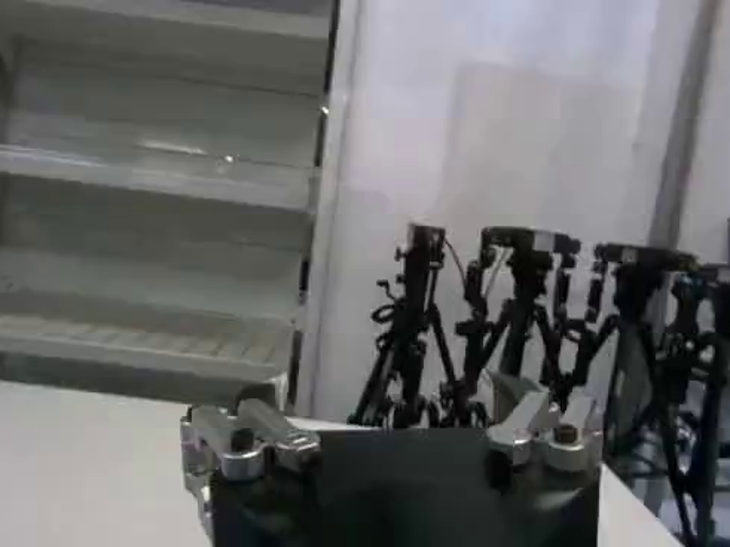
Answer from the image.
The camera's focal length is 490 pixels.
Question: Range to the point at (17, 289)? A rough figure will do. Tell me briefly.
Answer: 1.4 metres, roughly.

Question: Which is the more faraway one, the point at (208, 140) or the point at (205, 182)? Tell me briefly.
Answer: The point at (208, 140), by depth.

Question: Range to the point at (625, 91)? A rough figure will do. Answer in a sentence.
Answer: It's 1.6 metres away.

